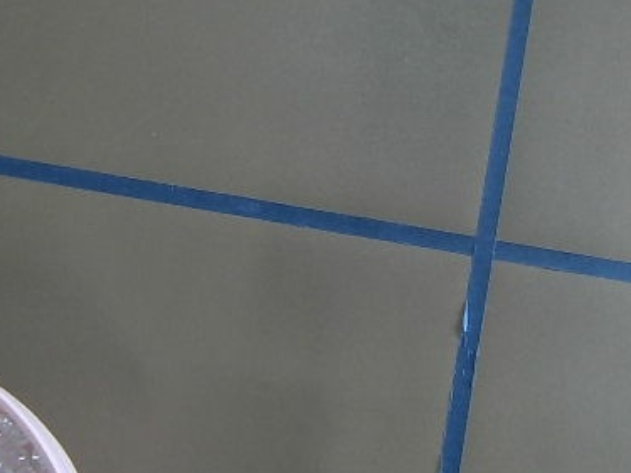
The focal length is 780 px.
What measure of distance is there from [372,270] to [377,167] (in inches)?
2.13

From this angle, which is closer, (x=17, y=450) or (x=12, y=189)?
(x=17, y=450)

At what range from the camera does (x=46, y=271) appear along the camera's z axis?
40.4 centimetres

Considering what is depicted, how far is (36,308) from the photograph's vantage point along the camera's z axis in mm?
400

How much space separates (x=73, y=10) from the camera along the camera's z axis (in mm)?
433

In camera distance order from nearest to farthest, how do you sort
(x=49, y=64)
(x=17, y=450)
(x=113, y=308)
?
(x=17, y=450)
(x=113, y=308)
(x=49, y=64)

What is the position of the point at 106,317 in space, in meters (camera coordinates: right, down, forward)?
(-0.104, 0.041, 0.397)

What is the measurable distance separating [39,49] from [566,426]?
33.4cm

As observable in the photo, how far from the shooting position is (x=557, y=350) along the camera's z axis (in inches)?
14.95

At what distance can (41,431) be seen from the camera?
306 millimetres

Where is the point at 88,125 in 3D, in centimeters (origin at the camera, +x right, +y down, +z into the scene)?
(-11.7, -5.7, 41.9)

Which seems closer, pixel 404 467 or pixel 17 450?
pixel 17 450

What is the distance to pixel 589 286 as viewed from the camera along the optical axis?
386 mm

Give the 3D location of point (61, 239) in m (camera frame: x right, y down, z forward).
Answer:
(-0.128, 0.002, 0.407)

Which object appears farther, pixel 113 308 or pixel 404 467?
pixel 113 308

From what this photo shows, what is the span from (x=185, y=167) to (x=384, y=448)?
6.90 inches

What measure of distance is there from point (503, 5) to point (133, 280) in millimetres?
242

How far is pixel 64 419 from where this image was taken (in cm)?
38.7

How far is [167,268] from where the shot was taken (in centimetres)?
40.0

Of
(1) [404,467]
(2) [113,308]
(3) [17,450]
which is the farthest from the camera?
(2) [113,308]

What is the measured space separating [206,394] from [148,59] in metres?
0.178

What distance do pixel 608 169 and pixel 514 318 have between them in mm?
94

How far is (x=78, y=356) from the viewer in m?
0.393
